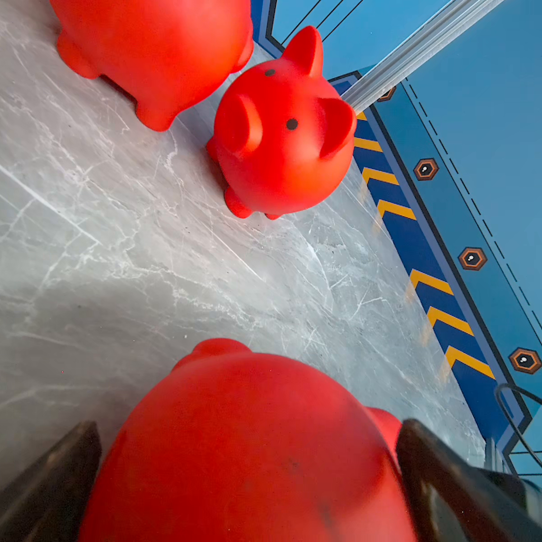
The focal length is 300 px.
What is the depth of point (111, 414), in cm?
12.0
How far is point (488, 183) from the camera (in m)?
0.594
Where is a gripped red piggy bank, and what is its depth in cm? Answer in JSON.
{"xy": [279, 145], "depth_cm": 18.9}
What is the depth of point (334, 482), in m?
0.068
